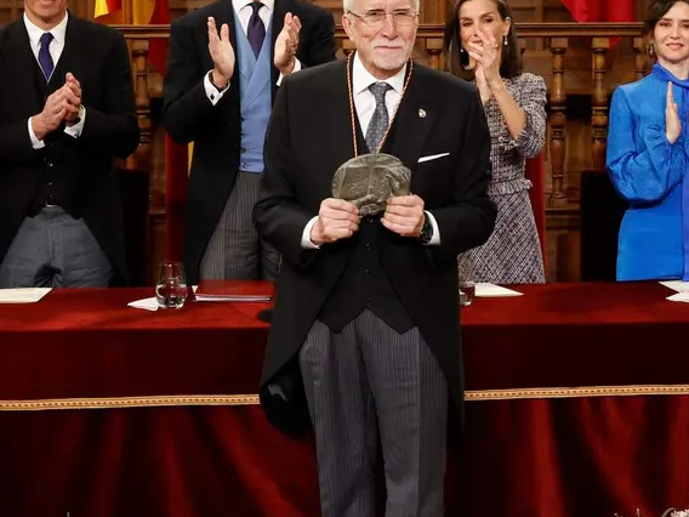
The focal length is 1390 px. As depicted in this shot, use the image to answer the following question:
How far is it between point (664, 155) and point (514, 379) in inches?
45.8

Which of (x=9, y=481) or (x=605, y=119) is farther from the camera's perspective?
(x=605, y=119)

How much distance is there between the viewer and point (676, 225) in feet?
13.5

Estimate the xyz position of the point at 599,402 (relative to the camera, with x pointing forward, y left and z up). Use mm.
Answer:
(3254, -601, -338)

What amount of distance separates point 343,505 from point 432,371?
13.9 inches

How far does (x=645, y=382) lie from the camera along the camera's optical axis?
323 centimetres

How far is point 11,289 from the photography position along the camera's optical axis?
12.6ft

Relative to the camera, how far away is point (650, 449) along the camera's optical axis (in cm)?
327

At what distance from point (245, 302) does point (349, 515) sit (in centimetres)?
74

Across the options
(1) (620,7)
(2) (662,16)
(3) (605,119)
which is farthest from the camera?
(1) (620,7)

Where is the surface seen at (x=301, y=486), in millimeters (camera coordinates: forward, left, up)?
(3267, 100, -533)

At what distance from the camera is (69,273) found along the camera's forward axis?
4177 mm

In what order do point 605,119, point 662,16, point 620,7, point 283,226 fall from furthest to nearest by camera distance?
point 620,7 → point 605,119 → point 662,16 → point 283,226

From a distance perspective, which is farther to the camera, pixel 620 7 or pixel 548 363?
pixel 620 7

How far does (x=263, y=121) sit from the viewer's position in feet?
13.3

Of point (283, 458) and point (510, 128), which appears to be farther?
point (510, 128)

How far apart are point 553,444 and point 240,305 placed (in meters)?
0.85

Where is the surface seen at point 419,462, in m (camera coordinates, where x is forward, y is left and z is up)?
(2.90, -0.16, -0.43)

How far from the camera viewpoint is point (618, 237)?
460 centimetres

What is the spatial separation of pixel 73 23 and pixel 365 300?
186 cm

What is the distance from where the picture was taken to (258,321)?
3278 millimetres

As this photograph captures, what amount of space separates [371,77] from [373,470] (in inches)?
33.4

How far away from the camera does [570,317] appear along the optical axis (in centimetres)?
327
